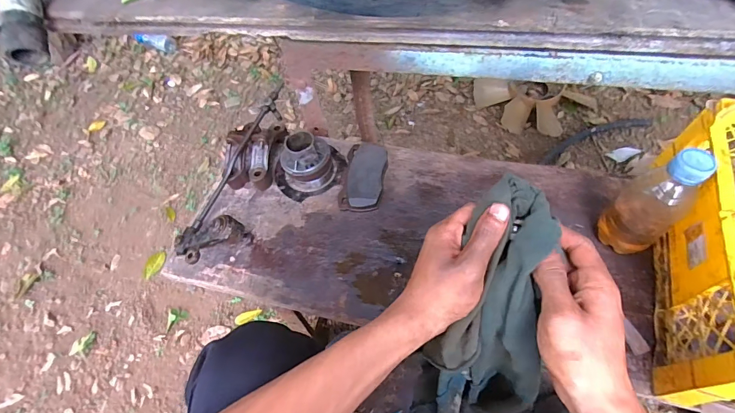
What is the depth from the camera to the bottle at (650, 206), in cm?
40.9
